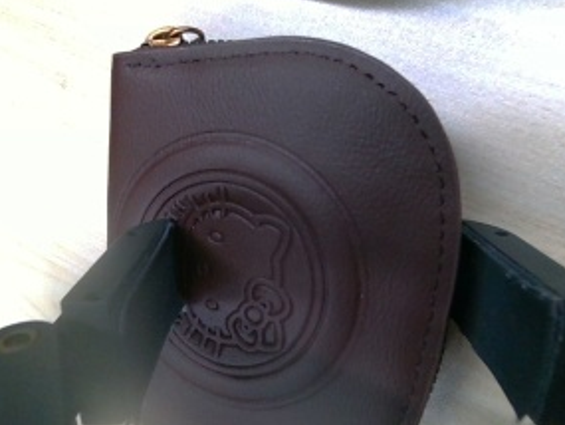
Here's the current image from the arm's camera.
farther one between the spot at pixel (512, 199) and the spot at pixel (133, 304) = the spot at pixel (512, 199)
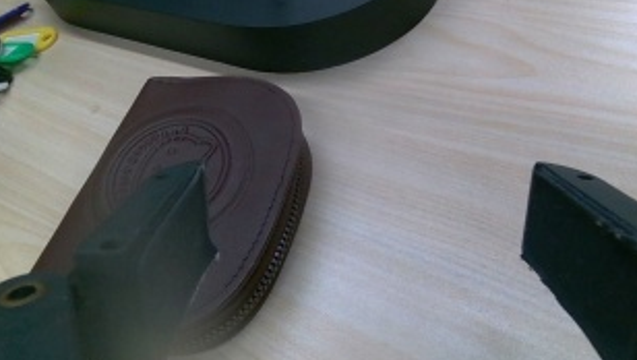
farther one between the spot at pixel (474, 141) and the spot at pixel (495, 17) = the spot at pixel (495, 17)
